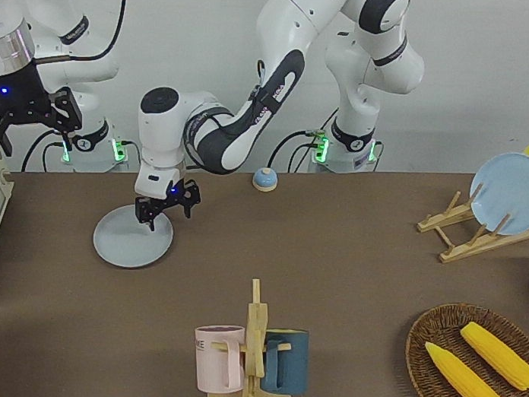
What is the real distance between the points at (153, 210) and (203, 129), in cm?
26.2
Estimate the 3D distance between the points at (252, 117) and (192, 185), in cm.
26.6
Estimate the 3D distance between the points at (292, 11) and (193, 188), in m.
0.411
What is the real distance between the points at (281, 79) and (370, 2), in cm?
22.0
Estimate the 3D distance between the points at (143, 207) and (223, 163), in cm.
24.2
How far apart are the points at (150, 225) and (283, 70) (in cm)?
46.0
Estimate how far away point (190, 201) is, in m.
1.087
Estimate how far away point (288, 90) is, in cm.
84.3
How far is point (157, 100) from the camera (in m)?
0.829
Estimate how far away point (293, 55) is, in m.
0.808
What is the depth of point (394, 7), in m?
0.837
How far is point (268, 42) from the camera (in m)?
0.817
